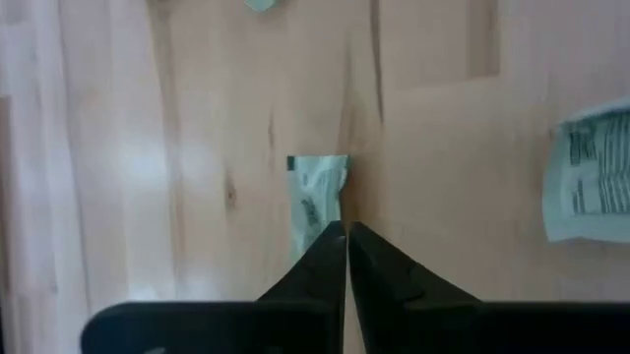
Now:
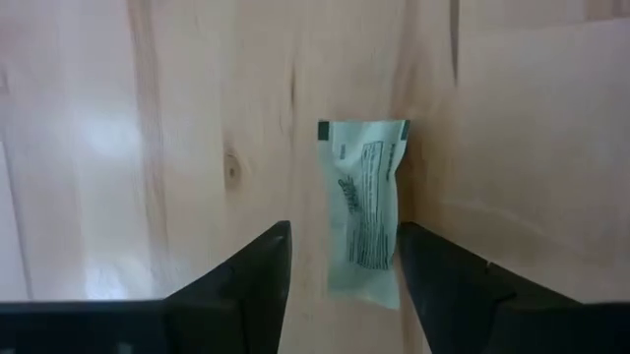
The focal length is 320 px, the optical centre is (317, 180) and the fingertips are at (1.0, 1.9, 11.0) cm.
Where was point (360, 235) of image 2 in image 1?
[315, 240]
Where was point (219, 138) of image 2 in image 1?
[221, 169]
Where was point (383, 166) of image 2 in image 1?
[331, 188]
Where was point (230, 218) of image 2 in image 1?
[229, 233]
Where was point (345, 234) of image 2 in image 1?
[303, 240]
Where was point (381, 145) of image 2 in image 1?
[330, 172]
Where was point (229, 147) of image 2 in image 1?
[228, 176]
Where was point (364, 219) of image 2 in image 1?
[319, 228]
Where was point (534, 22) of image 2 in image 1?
[434, 79]
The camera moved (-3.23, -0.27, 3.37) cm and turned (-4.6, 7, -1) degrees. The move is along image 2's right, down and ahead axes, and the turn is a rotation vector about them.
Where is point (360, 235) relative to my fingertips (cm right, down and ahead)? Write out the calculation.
Same point in image 1: (315, 240)
Lens distortion: small
Corrected for the turn = (315, 240) rotated by (4.6, -7, 1) degrees = (275, 214)
Parallax in x = 275 - 360 = -85 px
Pixels from centre = 275 - 317 = -42 px
Depth = (focal length * move right - pixels from centre * move ahead) / parallax = (320 * (-3.23) - (-42) * 3.37) / (-85) = (-1033.6 - (-141.54)) / (-85) = -892.06 / (-85) = 10.5 cm
Right of the camera = (x - centre x) * depth / focal length = (360 - 317) * 10.5 / 320 = 1.4 cm
Down from the camera = (y - centre y) * depth / focal length = (235 - 180) * 10.5 / 320 = 1.8 cm
Offset = (right, down, depth) - fingertips = (1.4, 1.8, 10.5) - (1.0, 1.9, 11.0) = (0.4, -0.1, -0.5) cm
Would the fingertips close on that exact spot? yes
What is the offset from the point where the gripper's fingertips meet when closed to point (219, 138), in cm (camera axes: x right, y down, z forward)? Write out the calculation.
Same point in image 1: (221, 169)
Lens distortion: small
Corrected for the turn = (221, 169) rotated by (4.6, -7, 1) degrees = (176, 140)
Parallax in x = 176 - 219 = -43 px
Pixels from centre = 176 - 317 = -141 px
Depth = (focal length * move right - pixels from centre * move ahead) / parallax = (320 * (-3.23) - (-141) * 3.37) / (-43) = (-1033.6 - (-475.17)) / (-43) = -558.43 / (-43) = 13.0 cm
Right of the camera = (x - centre x) * depth / focal length = (219 - 317) * 13.0 / 320 = -4.0 cm
Down from the camera = (y - centre y) * depth / focal length = (138 - 180) * 13.0 / 320 = -1.7 cm
Offset = (right, down, depth) - fingertips = (-4.0, -1.7, 13.0) - (1.0, 1.9, 11.0) = (-5.0, -3.6, 2.0) cm
Would the fingertips close on that exact spot? no
